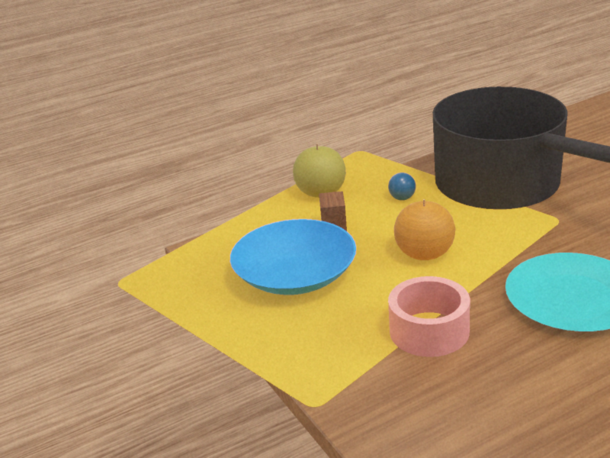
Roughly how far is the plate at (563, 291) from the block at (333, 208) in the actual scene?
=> 1.1 feet.
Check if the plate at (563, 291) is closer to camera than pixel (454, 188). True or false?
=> True.
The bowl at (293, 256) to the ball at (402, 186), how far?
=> 0.7 feet.
